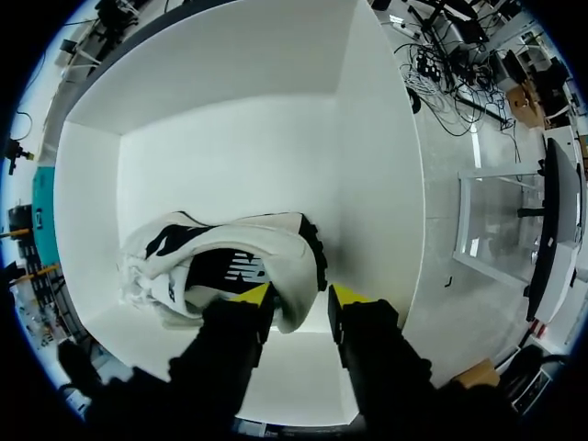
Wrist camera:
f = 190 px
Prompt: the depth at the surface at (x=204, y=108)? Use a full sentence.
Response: From the viewpoint of this photo, the surface at (x=204, y=108) is 200 millimetres away.

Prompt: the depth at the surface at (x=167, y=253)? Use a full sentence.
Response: From the viewpoint of this photo, the surface at (x=167, y=253) is 130 millimetres away.

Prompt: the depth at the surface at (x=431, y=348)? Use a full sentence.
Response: From the viewpoint of this photo, the surface at (x=431, y=348) is 1014 millimetres away.

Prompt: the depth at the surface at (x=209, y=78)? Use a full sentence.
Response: From the viewpoint of this photo, the surface at (x=209, y=78) is 145 millimetres away.

